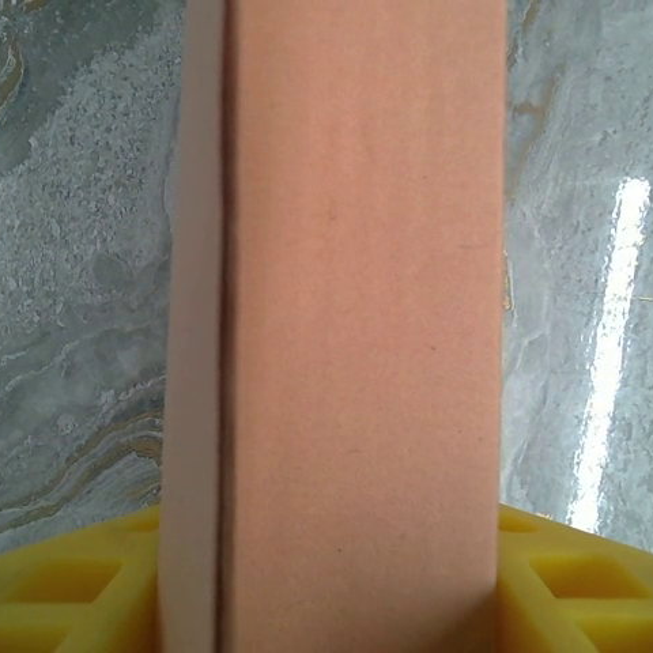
How far sideways, vertically and forward or back is the box near [353, 313] from the tool tip in centimeters? right by 0.3; up by 4.8; back by 1.7
